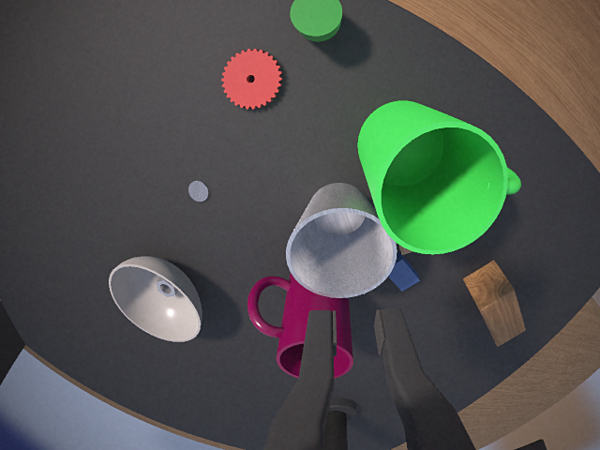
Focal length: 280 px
- Find how much deeper the block @ (403,273) is than pixel (319,203) in this image. Give it in m. Use a full sentence.
- How much farther the block @ (403,273) is than pixel (319,203) from the camera: 0.076 m.
- Please compute the straight-line distance between the gear @ (262,82) and the mug @ (432,176). Give it in m. Use a full sentence.
- Taking depth into account, the gear @ (262,82) and the mug @ (432,176) are 0.168 m apart.
- how far away is the gear @ (262,82) from the camera in this shot
Give it in m. Use a full sentence.
- The gear @ (262,82) has a depth from the camera of 0.210 m.
- Which object lies further away from the lens, the coin @ (198,190) or the cylinder @ (316,18)? Use a full sentence.
- Out of the coin @ (198,190) and the cylinder @ (316,18), the one further from the camera is the coin.
- Say the depth of the cup @ (340,245). Give it in m. Use a full sentence.
- The camera sees the cup @ (340,245) at a depth of 0.267 m.
